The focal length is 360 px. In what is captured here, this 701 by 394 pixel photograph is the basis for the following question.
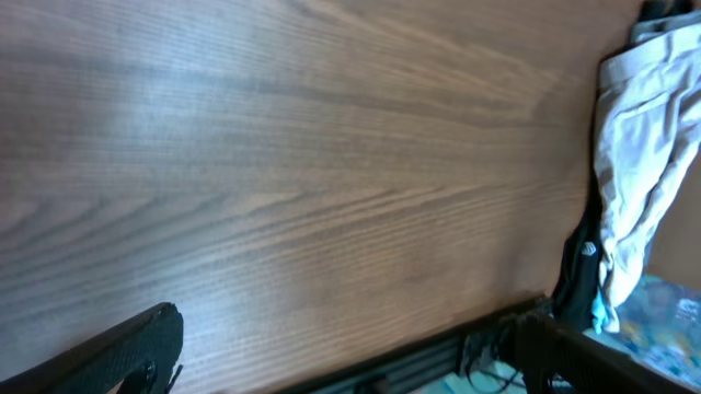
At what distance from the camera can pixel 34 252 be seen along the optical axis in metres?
0.23

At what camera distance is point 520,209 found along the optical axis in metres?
0.53

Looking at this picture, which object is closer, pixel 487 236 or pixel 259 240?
pixel 259 240

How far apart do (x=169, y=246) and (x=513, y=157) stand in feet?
1.43

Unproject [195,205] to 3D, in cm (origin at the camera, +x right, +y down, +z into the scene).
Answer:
(-12.1, 0.6, 27.5)

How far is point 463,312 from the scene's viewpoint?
0.51 metres

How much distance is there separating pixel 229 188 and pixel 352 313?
196 millimetres

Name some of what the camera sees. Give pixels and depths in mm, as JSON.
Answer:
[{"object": "black garment", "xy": [578, 273], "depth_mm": 643}]

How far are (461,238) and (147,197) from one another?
1.194 ft

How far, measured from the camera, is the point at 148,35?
0.23 metres

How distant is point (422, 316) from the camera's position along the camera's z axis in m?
0.46

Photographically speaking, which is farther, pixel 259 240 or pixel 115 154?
pixel 259 240

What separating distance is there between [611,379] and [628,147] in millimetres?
695

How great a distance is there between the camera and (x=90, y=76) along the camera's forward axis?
0.730 feet

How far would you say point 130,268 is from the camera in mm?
260

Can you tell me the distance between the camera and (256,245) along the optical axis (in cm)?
31.1

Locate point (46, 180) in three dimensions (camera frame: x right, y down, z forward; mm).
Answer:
(-192, -11, 222)

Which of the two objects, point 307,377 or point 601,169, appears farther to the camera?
point 601,169
